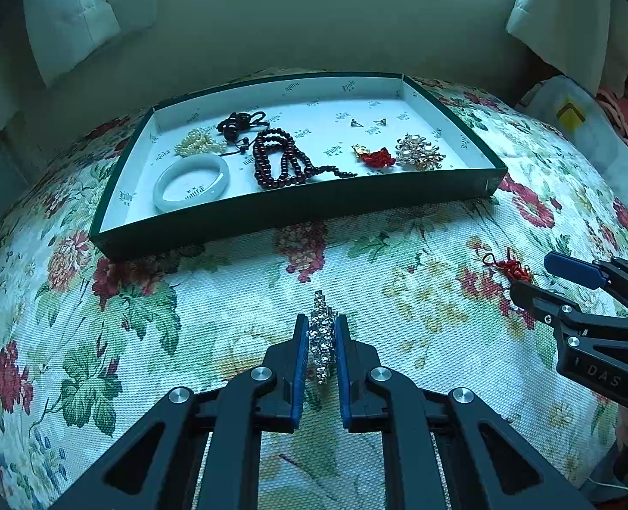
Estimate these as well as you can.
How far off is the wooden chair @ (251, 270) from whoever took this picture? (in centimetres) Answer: wooden chair not found
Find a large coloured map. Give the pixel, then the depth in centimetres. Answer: not visible
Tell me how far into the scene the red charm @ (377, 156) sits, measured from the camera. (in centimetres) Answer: 20.5
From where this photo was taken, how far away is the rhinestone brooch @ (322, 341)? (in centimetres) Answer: 11.9
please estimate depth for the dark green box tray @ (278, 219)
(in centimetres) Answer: 17.2
